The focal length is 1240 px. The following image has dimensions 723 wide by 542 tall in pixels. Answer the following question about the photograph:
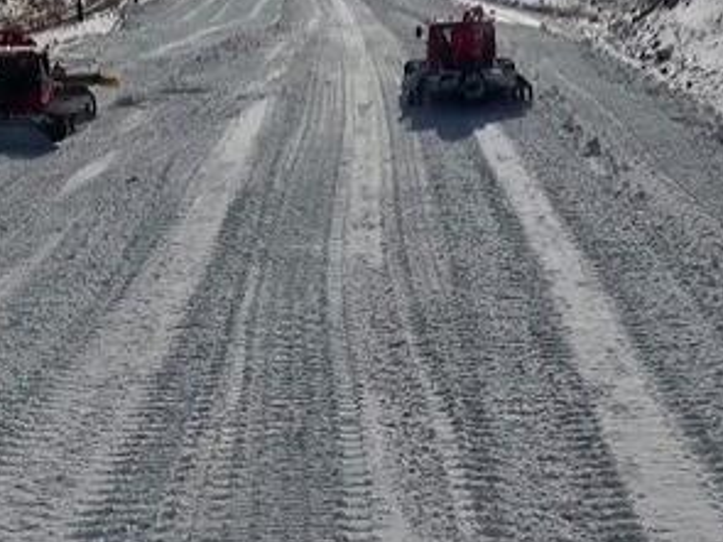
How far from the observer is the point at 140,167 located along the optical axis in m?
15.1

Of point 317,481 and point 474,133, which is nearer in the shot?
point 317,481

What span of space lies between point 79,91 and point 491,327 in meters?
11.9

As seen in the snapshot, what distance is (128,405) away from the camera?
7349mm

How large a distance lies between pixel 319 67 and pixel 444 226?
14415 mm

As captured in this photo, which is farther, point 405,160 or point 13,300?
point 405,160

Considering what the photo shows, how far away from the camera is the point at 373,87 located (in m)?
22.6

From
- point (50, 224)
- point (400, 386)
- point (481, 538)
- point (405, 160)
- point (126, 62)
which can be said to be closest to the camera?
point (481, 538)

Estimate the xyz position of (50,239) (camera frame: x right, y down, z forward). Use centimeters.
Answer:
(-291, -30, 1155)

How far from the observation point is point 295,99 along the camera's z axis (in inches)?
819

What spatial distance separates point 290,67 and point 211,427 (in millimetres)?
19314

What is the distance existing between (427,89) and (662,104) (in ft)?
12.5

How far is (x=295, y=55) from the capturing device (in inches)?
1108

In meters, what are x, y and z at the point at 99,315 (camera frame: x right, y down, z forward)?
(-1.93, 0.32, 9.13)

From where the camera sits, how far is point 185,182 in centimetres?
1411

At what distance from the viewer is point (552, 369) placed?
7.93 metres

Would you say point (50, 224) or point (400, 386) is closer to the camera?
point (400, 386)

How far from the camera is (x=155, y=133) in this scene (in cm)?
1771

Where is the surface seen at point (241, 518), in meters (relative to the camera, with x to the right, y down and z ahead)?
(-0.57, 1.17, 5.95)

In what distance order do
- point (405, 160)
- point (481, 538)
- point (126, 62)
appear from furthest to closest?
point (126, 62), point (405, 160), point (481, 538)

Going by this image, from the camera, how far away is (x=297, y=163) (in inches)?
598

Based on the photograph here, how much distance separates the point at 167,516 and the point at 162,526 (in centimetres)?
9

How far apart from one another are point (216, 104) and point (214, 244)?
31.5 feet
